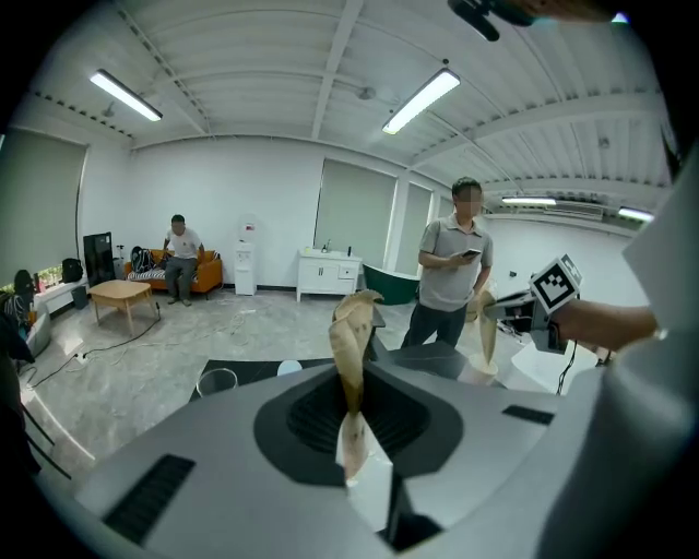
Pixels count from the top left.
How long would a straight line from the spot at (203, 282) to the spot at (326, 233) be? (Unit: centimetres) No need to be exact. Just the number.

217

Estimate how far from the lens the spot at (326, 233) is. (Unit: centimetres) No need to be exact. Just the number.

294

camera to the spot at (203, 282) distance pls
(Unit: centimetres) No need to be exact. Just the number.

197

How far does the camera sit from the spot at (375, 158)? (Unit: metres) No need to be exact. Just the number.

2.75

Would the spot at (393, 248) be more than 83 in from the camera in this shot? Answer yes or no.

yes

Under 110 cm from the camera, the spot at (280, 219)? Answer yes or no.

no

